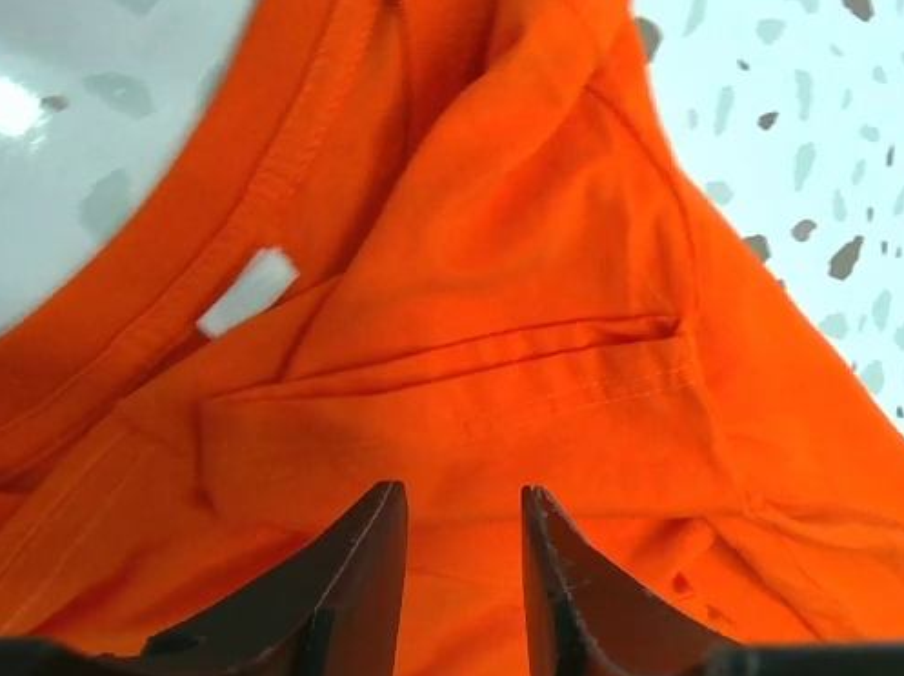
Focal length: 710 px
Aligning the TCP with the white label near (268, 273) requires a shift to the left.
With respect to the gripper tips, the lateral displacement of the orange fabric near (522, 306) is 1.5 centimeters to the right.
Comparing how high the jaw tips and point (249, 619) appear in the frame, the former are higher.
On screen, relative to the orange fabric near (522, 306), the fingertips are lower.
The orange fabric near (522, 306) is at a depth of 21.4 centimeters.
